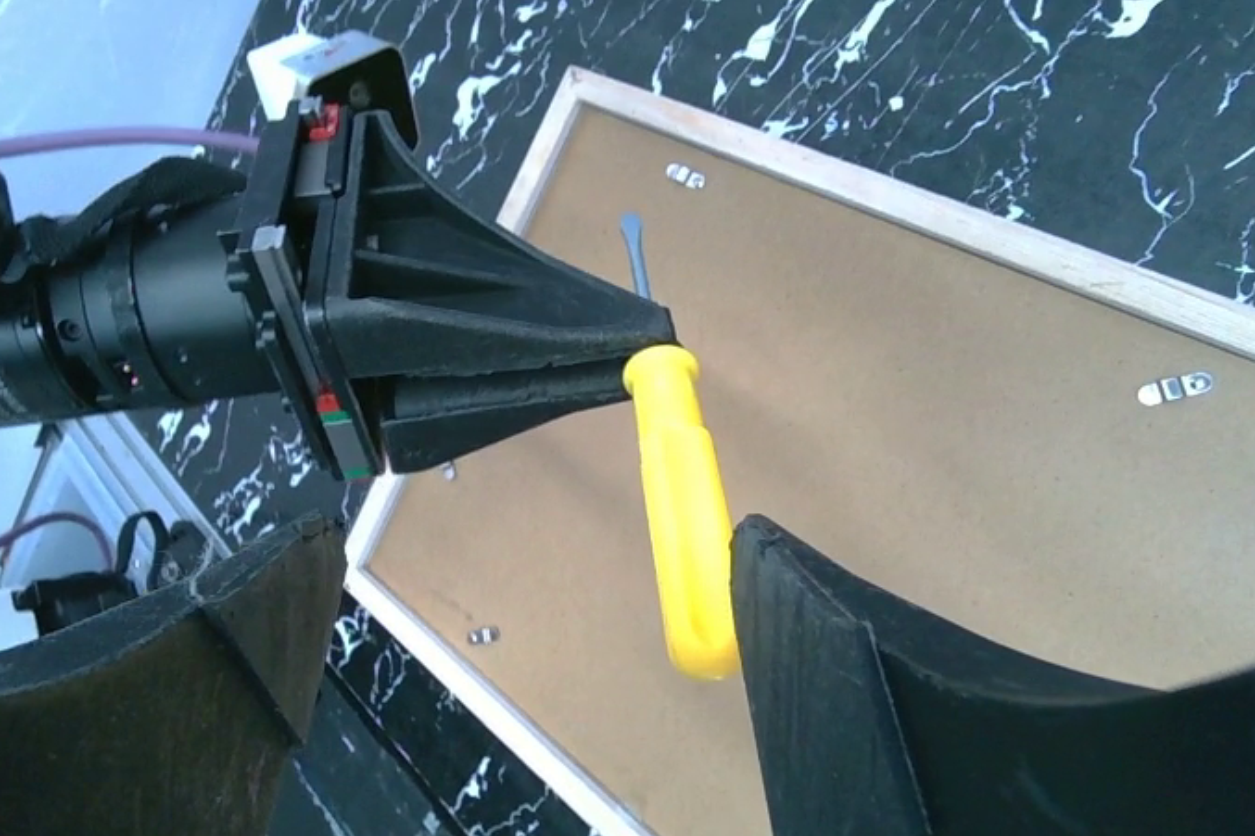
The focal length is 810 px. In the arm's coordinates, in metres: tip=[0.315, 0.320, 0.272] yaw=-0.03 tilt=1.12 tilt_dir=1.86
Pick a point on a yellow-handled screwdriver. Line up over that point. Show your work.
Yellow-handled screwdriver: at (683, 510)
Where the gripper would land: (849, 545)
Gap right in the picture ≈ 0.016 m (as if seen from straight overhead; perspective puts the point's pixel left of the landing spot)
Gap up in the picture ≈ 0.004 m
Picture right, in the arm's axes = (cos(yaw), sin(yaw)) = (cos(-0.03), sin(-0.03)) = (1.000, -0.030)
Picture up, in the arm's axes = (-sin(yaw), cos(yaw)) = (0.030, 1.000)
Move = gap right × picture right + gap up × picture up = 0.016 × (1.000, -0.030) + 0.004 × (0.030, 1.000) = (0.016, 0.004) m
Goal = tip + move = (0.315, 0.320) + (0.016, 0.004) = (0.331, 0.324) m
Distance to move = √(0.016² + 0.004²) = 0.016 m
Already lined up (within 0.02 m)? 0.016 < 0.02, so yes
